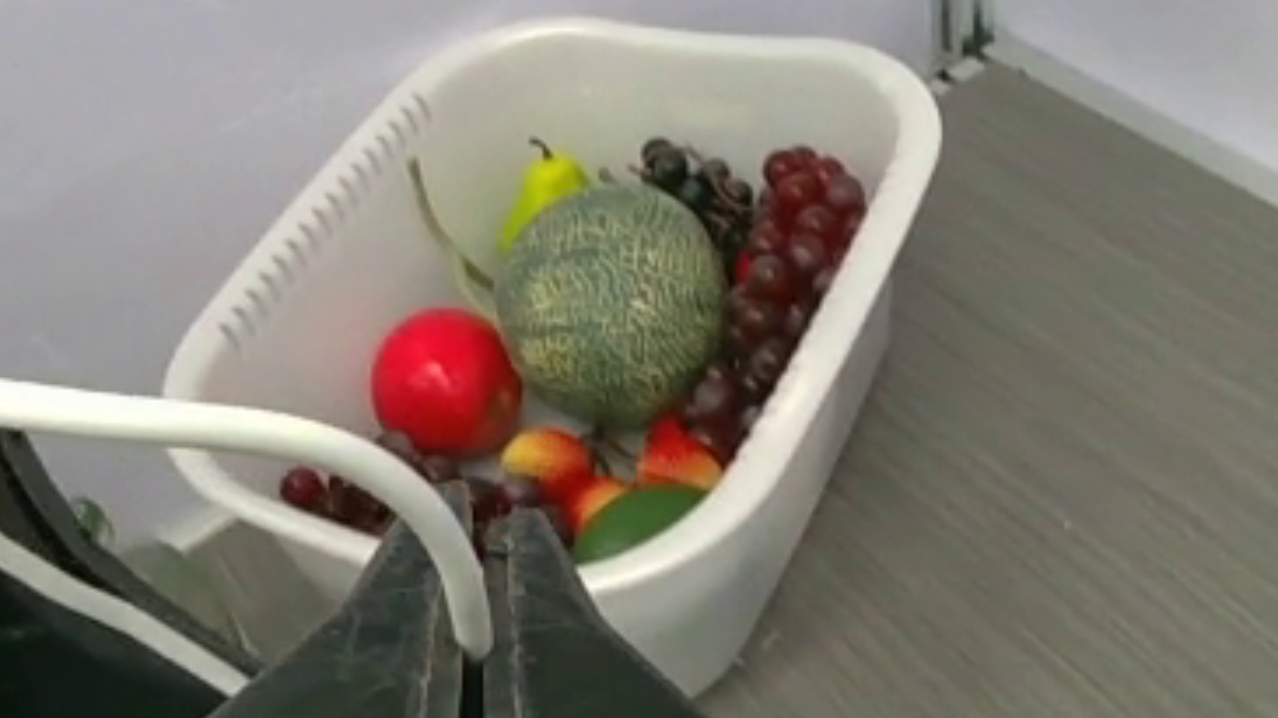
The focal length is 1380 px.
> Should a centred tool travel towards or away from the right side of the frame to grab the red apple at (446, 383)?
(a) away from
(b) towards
(a) away from
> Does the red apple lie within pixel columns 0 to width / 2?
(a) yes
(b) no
(a) yes
